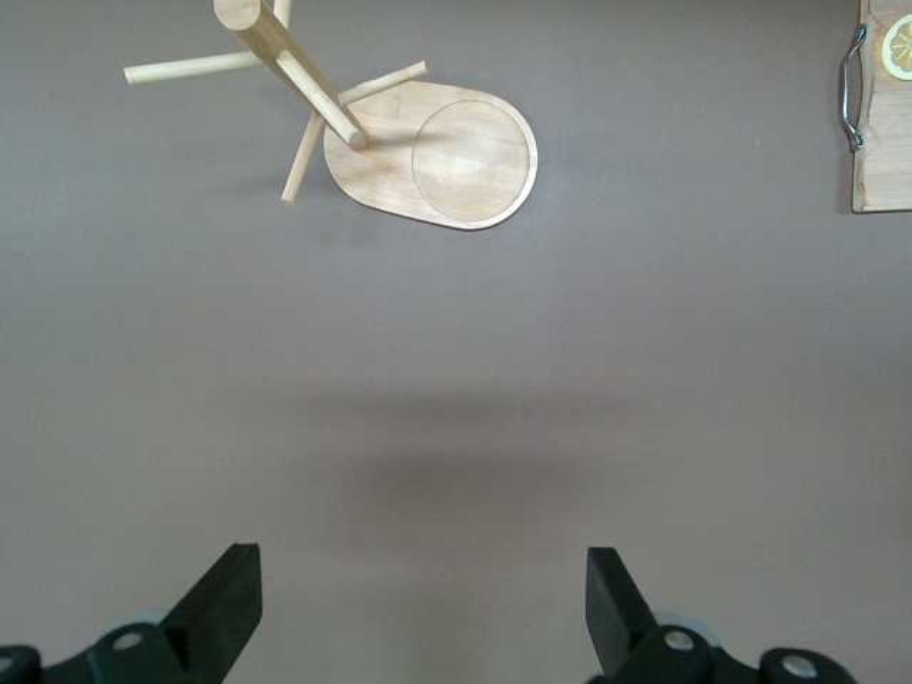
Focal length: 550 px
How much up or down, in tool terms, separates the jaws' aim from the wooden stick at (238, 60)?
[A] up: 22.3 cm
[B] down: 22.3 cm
A
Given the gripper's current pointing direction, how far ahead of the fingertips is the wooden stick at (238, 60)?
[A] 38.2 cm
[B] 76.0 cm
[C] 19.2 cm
C
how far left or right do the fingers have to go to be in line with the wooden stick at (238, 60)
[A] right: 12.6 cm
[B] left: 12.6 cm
B
